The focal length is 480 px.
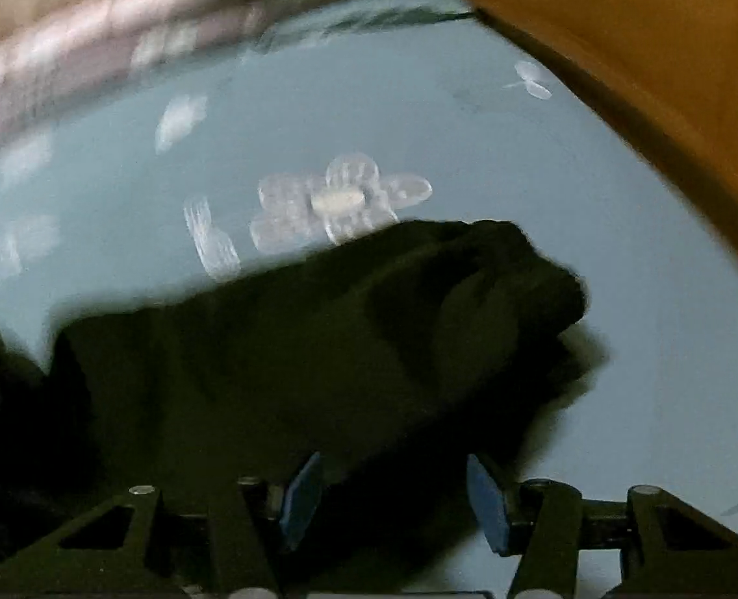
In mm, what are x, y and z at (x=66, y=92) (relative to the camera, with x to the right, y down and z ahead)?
(-660, -467, 849)

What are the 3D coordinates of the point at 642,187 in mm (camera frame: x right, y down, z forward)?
(241, -106, 381)

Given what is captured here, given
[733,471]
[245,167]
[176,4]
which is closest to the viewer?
[733,471]

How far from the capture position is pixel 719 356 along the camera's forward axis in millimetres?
246

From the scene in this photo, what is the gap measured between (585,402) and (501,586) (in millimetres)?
111

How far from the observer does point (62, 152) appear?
69.2cm

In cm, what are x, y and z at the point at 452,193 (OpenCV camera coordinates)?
(6.9, -9.1, 40.4)

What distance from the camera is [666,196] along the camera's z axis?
1.207 ft

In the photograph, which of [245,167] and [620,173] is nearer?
[620,173]

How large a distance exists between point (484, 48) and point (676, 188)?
443 mm

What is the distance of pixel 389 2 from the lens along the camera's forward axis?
2.752ft

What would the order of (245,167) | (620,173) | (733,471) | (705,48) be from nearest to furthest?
(733,471), (705,48), (620,173), (245,167)

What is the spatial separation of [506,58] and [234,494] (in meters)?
0.724

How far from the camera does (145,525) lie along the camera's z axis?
0.227ft

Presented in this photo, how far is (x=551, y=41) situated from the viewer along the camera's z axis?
544 mm

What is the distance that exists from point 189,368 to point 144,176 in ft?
1.143

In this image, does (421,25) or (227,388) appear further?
(421,25)

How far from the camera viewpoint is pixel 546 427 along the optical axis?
0.771 feet

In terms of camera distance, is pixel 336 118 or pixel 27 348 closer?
pixel 27 348

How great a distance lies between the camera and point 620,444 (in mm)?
221

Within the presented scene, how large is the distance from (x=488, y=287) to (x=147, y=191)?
1.357ft

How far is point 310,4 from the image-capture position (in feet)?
2.835

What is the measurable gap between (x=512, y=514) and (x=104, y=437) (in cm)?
26.3
